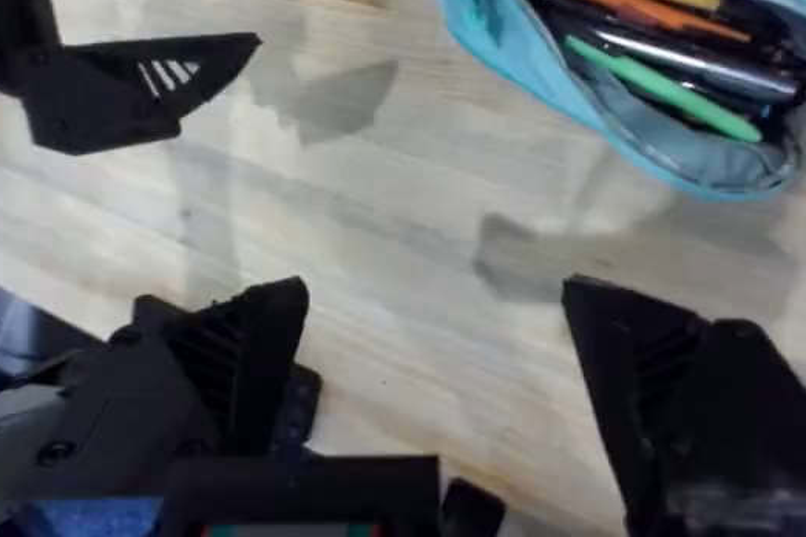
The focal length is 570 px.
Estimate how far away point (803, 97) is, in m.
0.281
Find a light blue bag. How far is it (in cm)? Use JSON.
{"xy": [720, 167], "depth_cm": 27.2}
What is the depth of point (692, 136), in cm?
27.5
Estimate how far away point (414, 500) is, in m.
0.110
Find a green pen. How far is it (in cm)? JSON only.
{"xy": [624, 65], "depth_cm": 29.9}
